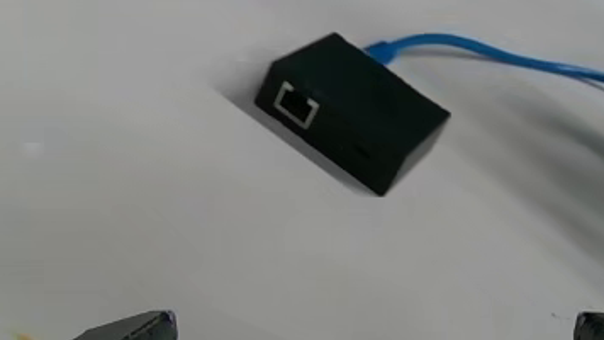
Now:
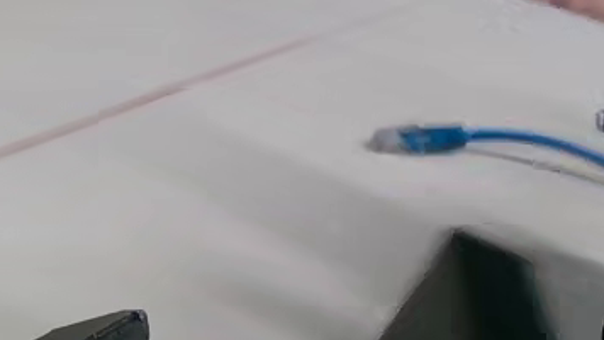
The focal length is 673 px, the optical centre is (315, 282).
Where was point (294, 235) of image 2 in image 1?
[322, 12]
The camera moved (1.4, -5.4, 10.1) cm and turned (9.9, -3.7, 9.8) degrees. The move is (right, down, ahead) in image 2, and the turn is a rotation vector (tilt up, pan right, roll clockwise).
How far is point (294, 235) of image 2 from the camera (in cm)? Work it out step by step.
In image 1: (322, 12)
Lens distortion: small
Corrected for the turn = (322, 12) rotated by (-9.9, 3.7, -9.8) degrees = (330, 138)
Shift in y = 138 − 235 = -97 px
Pixels from centre = 138 − 282 = -144 px
Depth = (focal length × move down − pixels from centre × move ahead) / shift = (673 × (-5.4) − (-144) × 10.1) / (-97) = (-3634.2 − (-1454.4)) / (-97) = -2179.8 / (-97) = 22.5 cm
